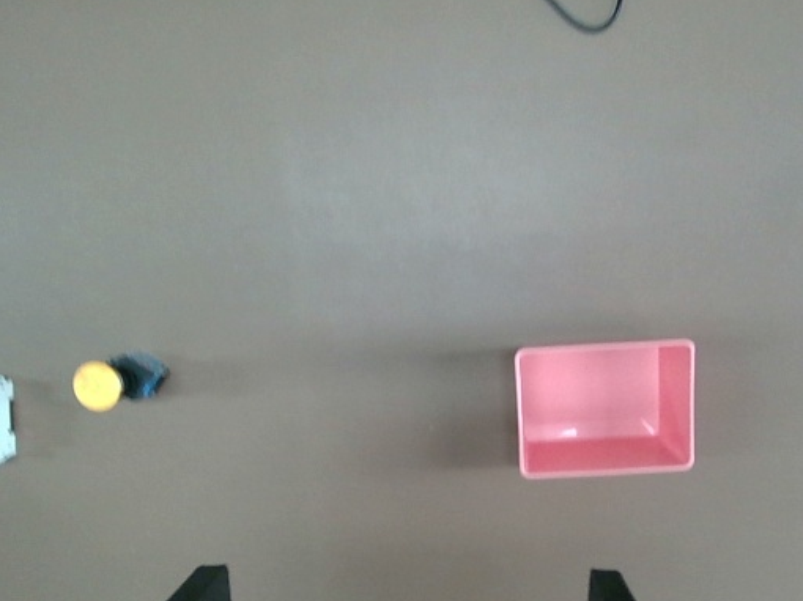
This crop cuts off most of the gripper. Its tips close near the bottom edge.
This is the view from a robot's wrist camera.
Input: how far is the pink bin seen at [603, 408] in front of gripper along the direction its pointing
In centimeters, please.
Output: The pink bin seen at [603, 408]: 40 cm.
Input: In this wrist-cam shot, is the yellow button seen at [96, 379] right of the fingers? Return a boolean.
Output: false
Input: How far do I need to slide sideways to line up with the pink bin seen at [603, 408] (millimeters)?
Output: Something like 151 mm to the right.
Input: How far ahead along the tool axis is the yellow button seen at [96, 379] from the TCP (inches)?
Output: Estimated 13 in.
